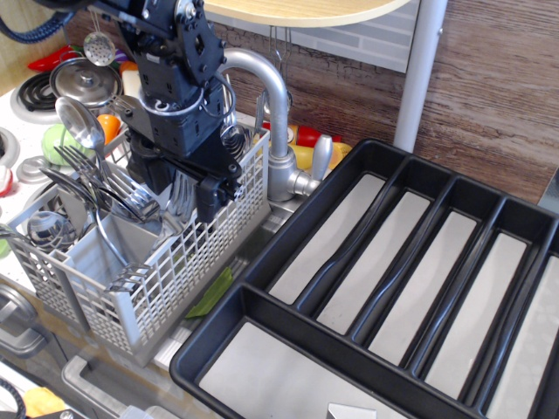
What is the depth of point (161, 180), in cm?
41.9
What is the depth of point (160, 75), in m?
0.309
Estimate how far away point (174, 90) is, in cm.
31.3
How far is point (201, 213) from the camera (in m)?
0.396
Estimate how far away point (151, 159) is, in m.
0.389
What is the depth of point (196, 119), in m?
0.347
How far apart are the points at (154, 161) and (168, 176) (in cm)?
3.0
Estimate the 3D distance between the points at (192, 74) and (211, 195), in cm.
9.3
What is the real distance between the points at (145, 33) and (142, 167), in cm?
11.0
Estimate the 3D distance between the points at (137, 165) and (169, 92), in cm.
10.0
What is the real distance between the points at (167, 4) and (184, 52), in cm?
3.1
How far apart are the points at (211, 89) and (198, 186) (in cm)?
6.7
